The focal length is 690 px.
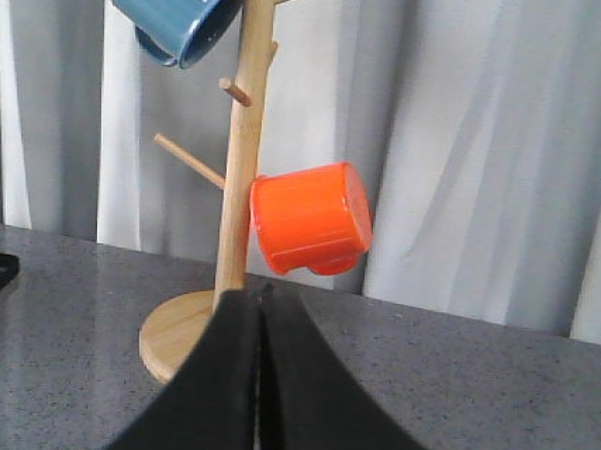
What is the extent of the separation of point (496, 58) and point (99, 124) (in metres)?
0.38

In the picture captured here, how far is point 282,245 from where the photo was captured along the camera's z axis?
19.13 inches

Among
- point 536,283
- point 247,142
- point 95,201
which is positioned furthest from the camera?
point 95,201

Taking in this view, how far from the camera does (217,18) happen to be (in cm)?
46.1

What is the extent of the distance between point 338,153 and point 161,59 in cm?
18.2

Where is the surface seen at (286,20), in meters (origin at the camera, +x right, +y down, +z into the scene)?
(-0.011, -0.167, 0.554)

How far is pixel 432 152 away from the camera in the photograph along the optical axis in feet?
1.92

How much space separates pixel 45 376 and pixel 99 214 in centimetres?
21.6

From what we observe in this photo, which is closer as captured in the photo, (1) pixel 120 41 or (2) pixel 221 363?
(2) pixel 221 363

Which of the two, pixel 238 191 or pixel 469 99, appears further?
pixel 469 99

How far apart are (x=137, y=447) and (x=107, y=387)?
45.8 centimetres

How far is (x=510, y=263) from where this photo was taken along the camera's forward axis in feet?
2.06

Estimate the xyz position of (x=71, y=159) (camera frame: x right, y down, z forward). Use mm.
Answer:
(-234, -66, 692)

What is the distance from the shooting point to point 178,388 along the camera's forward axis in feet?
0.27

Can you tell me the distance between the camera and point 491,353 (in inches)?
23.78

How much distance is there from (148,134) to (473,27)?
0.31 metres

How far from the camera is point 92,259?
655 millimetres

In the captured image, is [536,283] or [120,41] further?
[536,283]

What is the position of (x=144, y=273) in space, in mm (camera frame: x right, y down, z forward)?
(-146, 45, 644)

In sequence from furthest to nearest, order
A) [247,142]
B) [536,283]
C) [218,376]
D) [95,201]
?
[95,201] → [536,283] → [247,142] → [218,376]

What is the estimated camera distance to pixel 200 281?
0.65 m

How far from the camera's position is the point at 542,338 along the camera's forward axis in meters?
0.64

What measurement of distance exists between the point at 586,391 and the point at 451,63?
278mm
